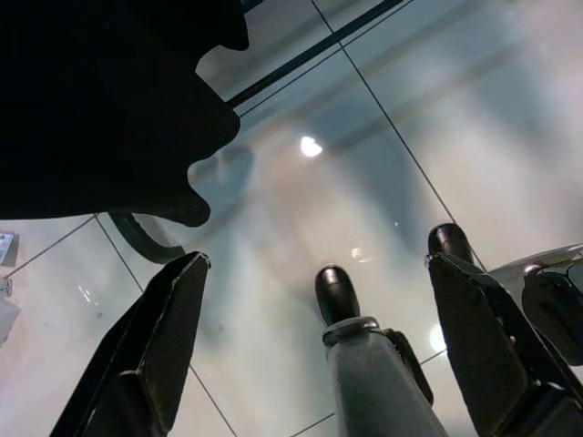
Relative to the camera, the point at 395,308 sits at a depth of 68 centimeters.
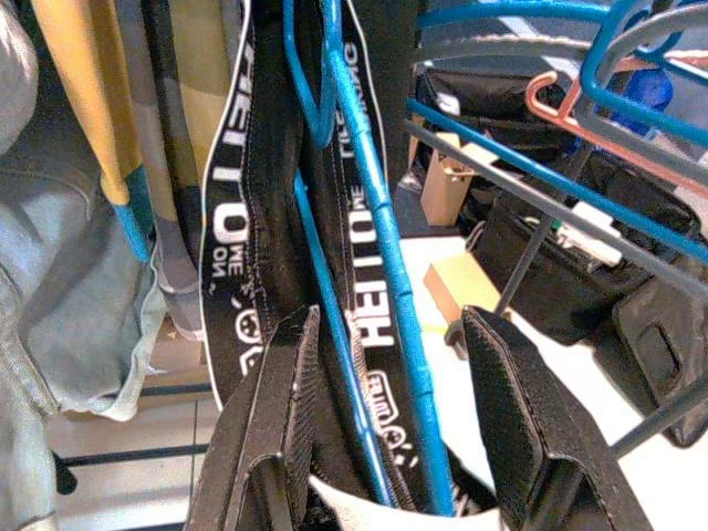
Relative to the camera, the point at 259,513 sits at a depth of 7 centimeters.
